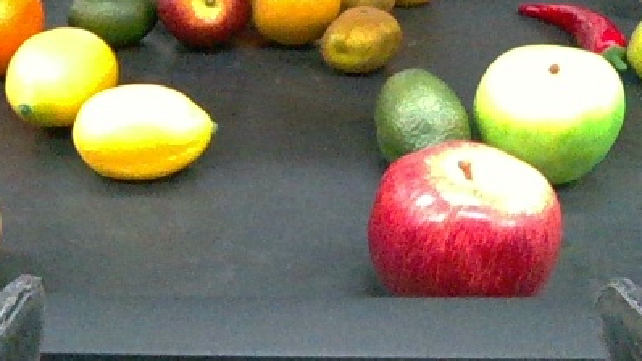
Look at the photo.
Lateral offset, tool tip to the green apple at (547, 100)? 152 mm to the right, roughly.
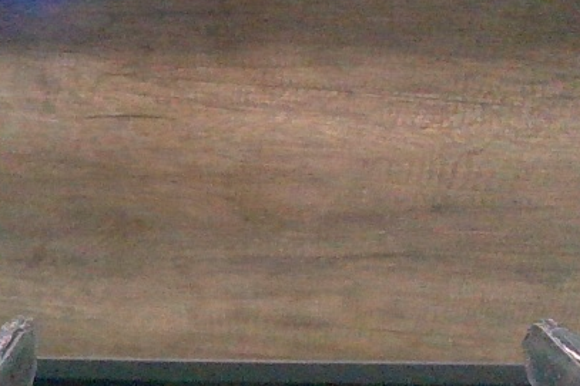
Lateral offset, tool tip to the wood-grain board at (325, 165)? 72 mm to the right, roughly.
